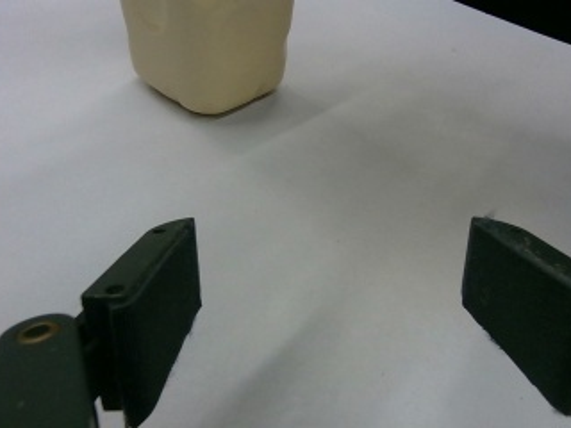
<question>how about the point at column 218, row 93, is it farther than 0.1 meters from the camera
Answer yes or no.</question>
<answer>Yes</answer>
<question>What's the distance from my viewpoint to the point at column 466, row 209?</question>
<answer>~0.221 meters</answer>
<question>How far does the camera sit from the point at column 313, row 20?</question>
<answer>~0.402 meters</answer>
